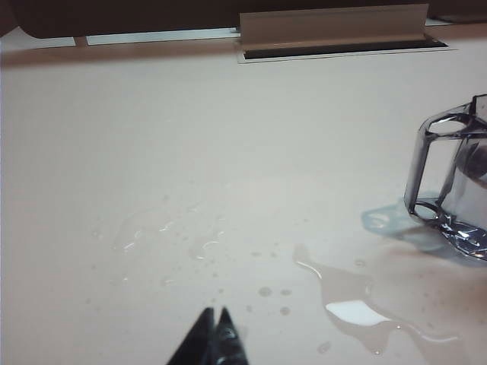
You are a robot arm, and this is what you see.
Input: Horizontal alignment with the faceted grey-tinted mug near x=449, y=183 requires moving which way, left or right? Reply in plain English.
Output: Measured against the claw, the faceted grey-tinted mug near x=449, y=183 lies right.
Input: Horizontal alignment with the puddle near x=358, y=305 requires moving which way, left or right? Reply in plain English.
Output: Measured against the claw, the puddle near x=358, y=305 lies right.
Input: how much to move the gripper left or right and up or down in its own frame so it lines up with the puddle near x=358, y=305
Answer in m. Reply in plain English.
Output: The in-plane displacement from the gripper axis to the puddle near x=358, y=305 amounts to 0.079m to the right and 0.101m down.
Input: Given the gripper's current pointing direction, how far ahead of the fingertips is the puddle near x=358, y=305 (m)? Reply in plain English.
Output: In the gripper's forward direction, the gap from the tips to the puddle near x=358, y=305 measures 0.097m.
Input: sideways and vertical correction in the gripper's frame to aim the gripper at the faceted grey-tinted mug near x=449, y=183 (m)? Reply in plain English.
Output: To center the faceted grey-tinted mug near x=449, y=183 on the tool axis, the gripper moves 0.152m to the right and 0.043m down.
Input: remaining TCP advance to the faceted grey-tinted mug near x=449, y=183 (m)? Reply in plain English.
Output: The gripper's remaining advance to be level with the faceted grey-tinted mug near x=449, y=183 is 0.156m.
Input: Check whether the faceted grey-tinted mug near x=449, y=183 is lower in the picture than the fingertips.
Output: No.
